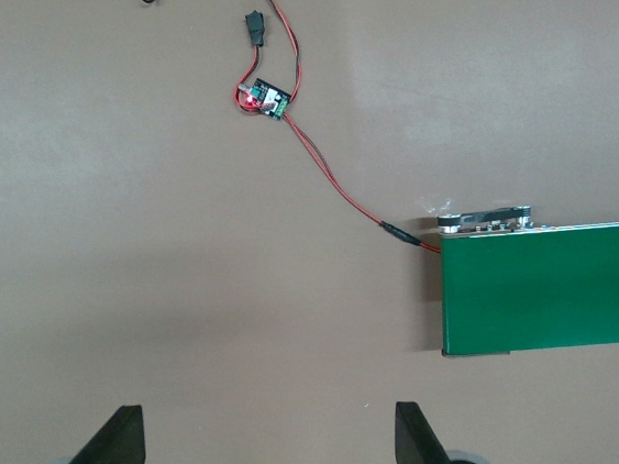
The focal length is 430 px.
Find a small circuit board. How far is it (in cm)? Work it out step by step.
Location: (267, 94)
Endpoints: (251, 90), (285, 108)
Span in the image = √((285 − 251)² + (108 − 90)²) = 38 px
Physical span ≈ 4.8 cm
Depth = focal length × physical span / span in the image = 430 × 4.8 / 38 = 54.3 cm
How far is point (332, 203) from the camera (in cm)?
57.0
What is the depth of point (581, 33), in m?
0.525
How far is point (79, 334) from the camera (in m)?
0.612
